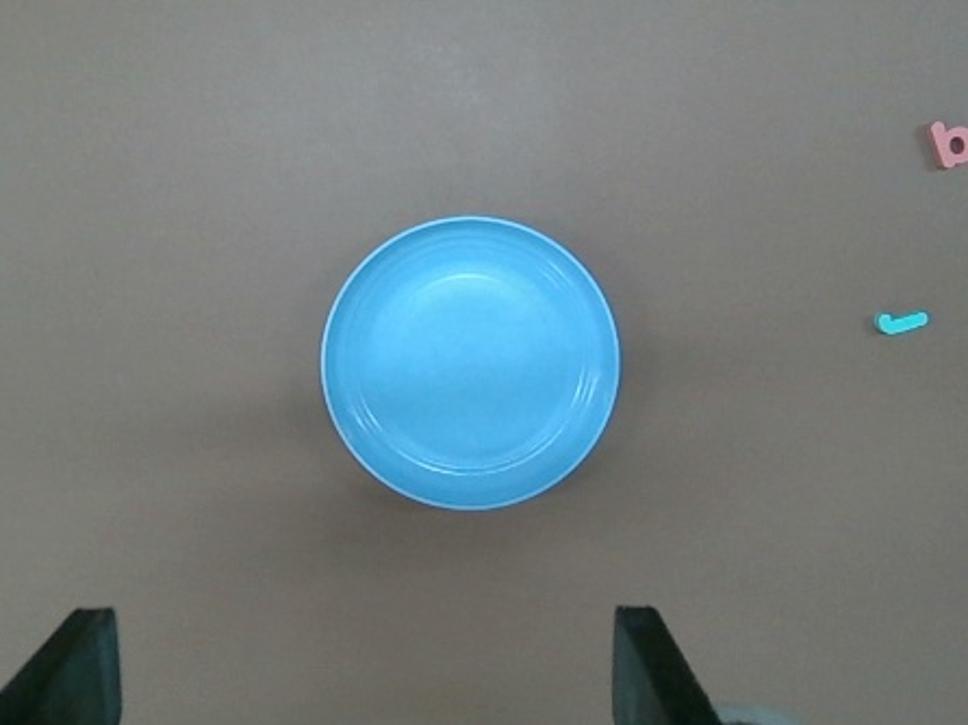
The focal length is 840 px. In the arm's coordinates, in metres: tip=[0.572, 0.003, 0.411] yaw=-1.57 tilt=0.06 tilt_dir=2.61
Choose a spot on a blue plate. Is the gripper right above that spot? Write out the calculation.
Blue plate: pixel (469, 339)
Where the gripper would land: (425, 314)
Offset right in the image: about 0.031 m
Offset up in the image: about -0.017 m
Image right, in the arm's axes = (cos(yaw), sin(yaw)) = (cos(-1.57), sin(-1.57)) = (0.001, -1.000)
Image up, in the arm's axes = (-sin(yaw), cos(yaw)) = (1.000, 0.001)
Move = offset right * image right + offset up * image up = 0.031 * (0.001, -1.000) + (-0.017) * (1.000, 0.001) = (-0.017, -0.031) m
New position = tip + move = (0.572, 0.003) + (-0.017, -0.031) = (0.555, -0.028) m
Length of the move = sqrt((-0.017)^2 + (-0.031)^2) = 0.035 m
Lined up (within 0.02 m)? 0.035 >= 0.02, so no
